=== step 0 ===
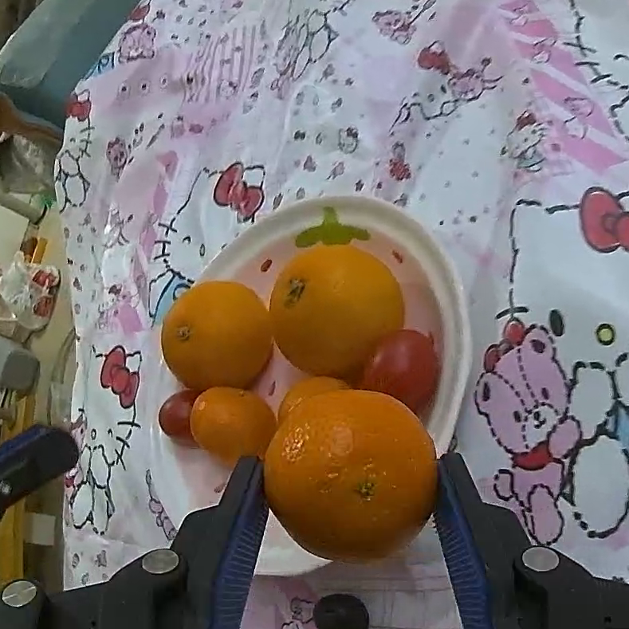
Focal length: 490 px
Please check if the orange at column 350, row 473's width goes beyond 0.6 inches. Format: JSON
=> {"answer": true}
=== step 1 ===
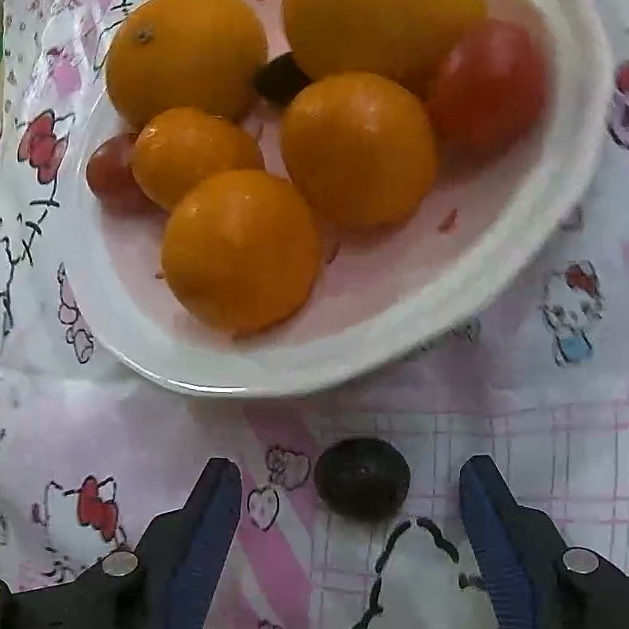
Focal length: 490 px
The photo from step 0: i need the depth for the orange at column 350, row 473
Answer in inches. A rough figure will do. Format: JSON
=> {"answer_in": 4}
